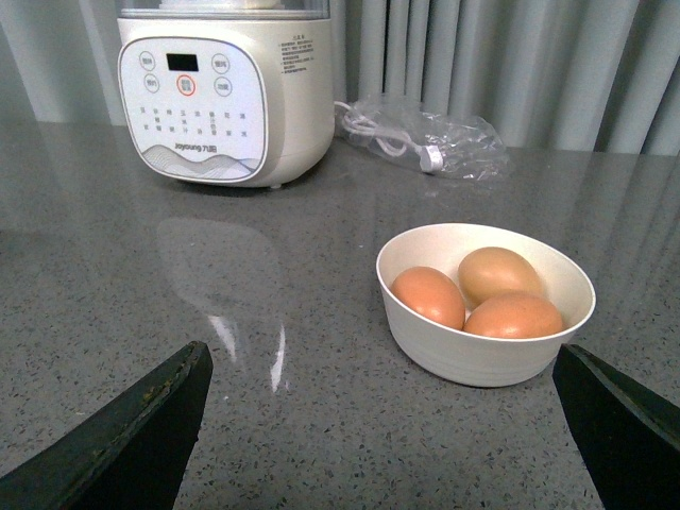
<question>What is the remaining forward travel for the fingers to reach the white bowl at pixel [468, 362], in inches? Reply in plain English.</question>
<answer>3.1 inches from the fingertips.</answer>
<question>In end-effector terms, how much left/right and up/down until the tool tip points at the white bowl at pixel [468, 362], in inches? Reply in plain English.</question>
<answer>Roughly 2.2 inches to the right and 3.1 inches down.</answer>
